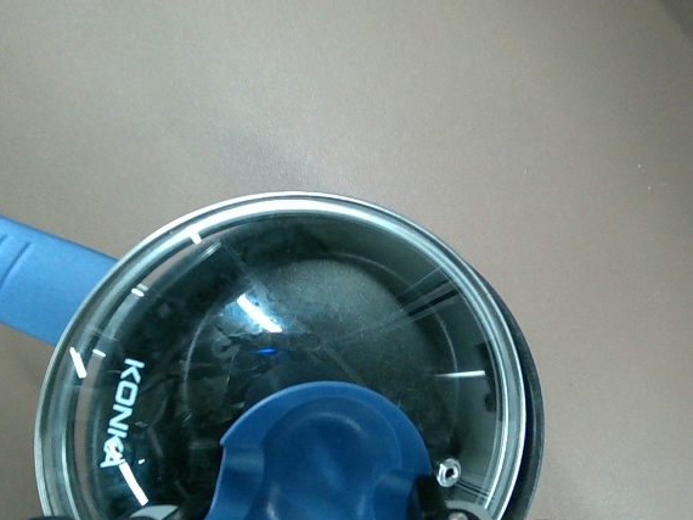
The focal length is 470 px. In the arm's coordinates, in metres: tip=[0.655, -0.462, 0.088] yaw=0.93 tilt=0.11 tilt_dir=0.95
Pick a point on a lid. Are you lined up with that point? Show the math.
Lid: pixel (260, 295)
Going straight down, the gripper lands at: (330, 476)
Gap right in the picture ~ -0.025 m
Gap up in the picture ~ 0.061 m
Picture right, in the arm's axes = (cos(yaw), sin(yaw)) = (cos(0.93), sin(0.93)) = (0.598, 0.802)
Picture up, in the arm's axes = (-sin(yaw), cos(yaw)) = (-0.802, 0.598)
Move = gap right * picture right + gap up * picture up = -0.025 * (0.598, 0.802) + 0.061 * (-0.802, 0.598) = (-0.064, 0.016) m
New position = tip + move = (0.655, -0.462) + (-0.064, 0.016) = (0.591, -0.446) m
Distance to move = sqrt((-0.064)**2 + 0.016**2) = 0.066 m
Lined up (within 0.02 m)? 0.066 >= 0.02, so no
